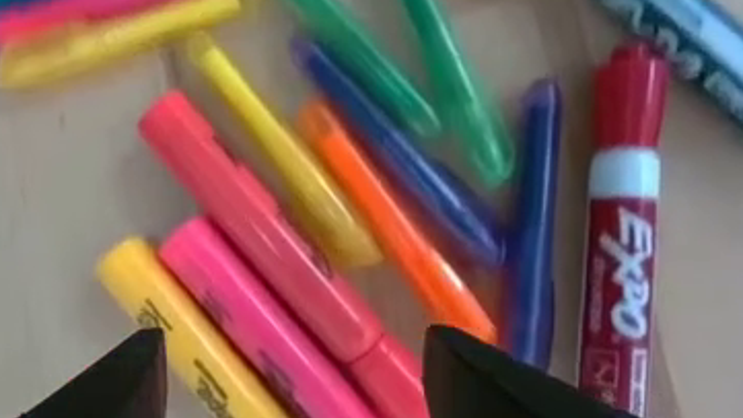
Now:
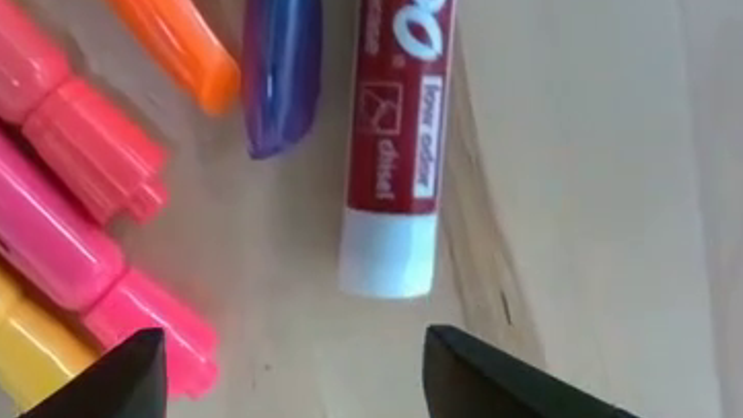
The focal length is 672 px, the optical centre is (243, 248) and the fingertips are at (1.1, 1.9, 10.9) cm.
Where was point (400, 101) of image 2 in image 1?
[617, 364]
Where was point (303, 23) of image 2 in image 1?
[543, 308]
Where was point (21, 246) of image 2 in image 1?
out of view
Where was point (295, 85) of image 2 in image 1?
[538, 347]
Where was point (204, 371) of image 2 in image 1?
out of view
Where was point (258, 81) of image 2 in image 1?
[512, 341]
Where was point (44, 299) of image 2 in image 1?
out of view
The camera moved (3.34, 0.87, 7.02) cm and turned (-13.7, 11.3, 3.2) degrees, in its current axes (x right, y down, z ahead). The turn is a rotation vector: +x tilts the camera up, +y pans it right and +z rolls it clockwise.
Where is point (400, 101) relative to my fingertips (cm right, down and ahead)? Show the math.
Match in image 1: (617, 364)
Lens distortion: small
Corrected for the turn = (617, 364) rotated by (13.7, -11.3, -3.2) degrees = (457, 183)
Shift in y = 183 - 101 = 82 px
Pixels from centre = 183 - 248 = -65 px
Depth = (focal length · move down - pixels from centre · move ahead) / shift = (672 · 0.87 - (-65) · 7.02) / 82 = (584.64 - (-456.3)) / 82 = 1040.94 / 82 = 12.7 cm
Right of the camera = (x - centre x) · depth / focal length = (400 - 243) · 12.7 / 672 = 3.0 cm
Down from the camera = (y - centre y) · depth / focal length = (101 - 248) · 12.7 / 672 = -2.8 cm
Offset = (right, down, depth) - fingertips = (3.0, -2.8, 12.7) - (1.1, 1.9, 10.9) = (1.9, -4.7, 1.8) cm
Between the fingers? no
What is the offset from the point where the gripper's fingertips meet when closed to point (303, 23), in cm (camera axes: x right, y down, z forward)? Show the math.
Match in image 1: (543, 308)
Lens distortion: small
Corrected for the turn = (543, 308) rotated by (13.7, -11.3, -3.2) degrees = (395, 135)
Shift in y = 135 - 23 = 112 px
Pixels from centre = 135 - 248 = -113 px
Depth = (focal length · move down - pixels from centre · move ahead) / shift = (672 · 0.87 - (-113) · 7.02) / 112 = (584.64 - (-793.26)) / 112 = 1377.9 / 112 = 12.3 cm
Right of the camera = (x - centre x) · depth / focal length = (303 - 243) · 12.3 / 672 = 1.1 cm
Down from the camera = (y - centre y) · depth / focal length = (23 - 248) · 12.3 / 672 = -4.1 cm
Offset = (right, down, depth) - fingertips = (1.1, -4.1, 12.3) - (1.1, 1.9, 10.9) = (0.0, -6.0, 1.4) cm
Between the fingers? no
